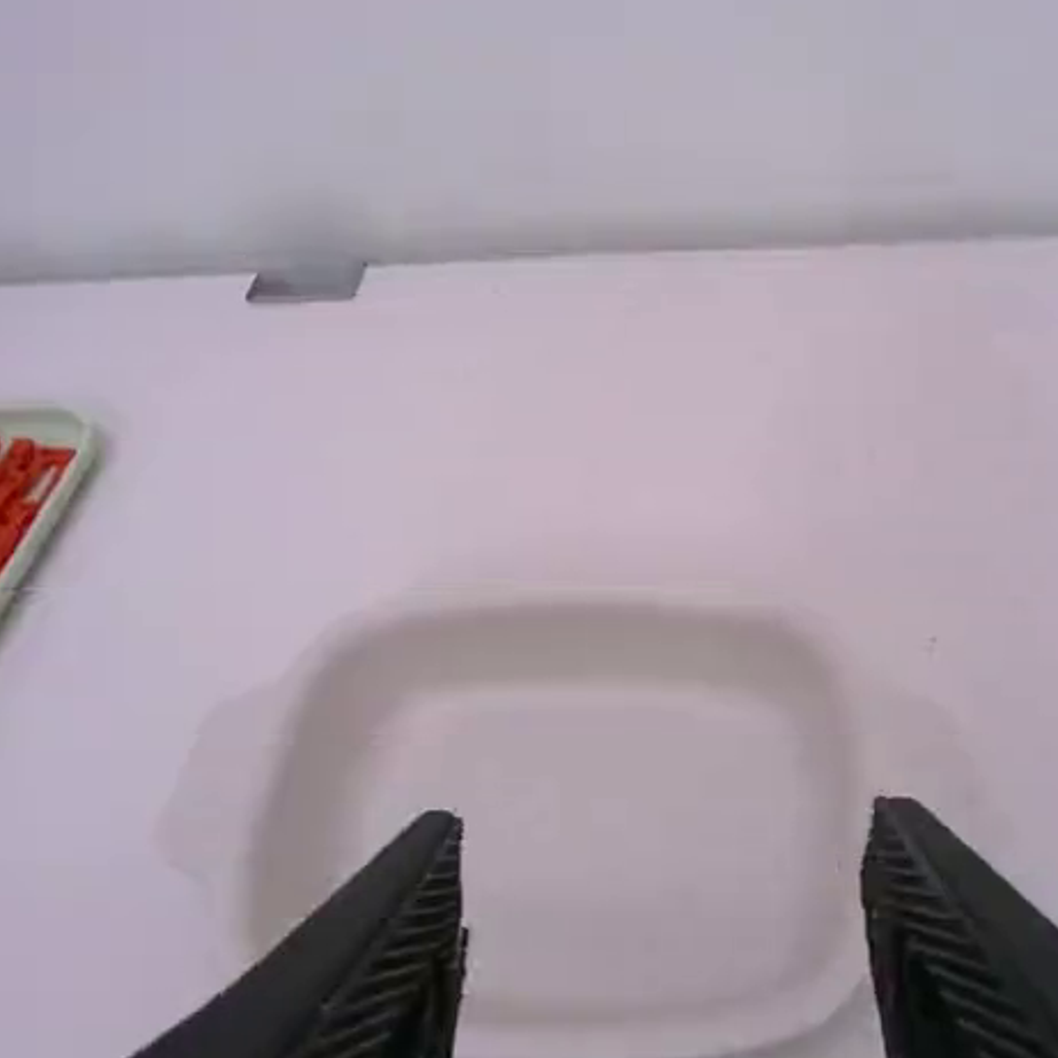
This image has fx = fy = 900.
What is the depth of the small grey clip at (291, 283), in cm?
54.8
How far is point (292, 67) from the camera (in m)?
0.456
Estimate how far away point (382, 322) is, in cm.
48.9
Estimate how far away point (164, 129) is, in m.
0.482
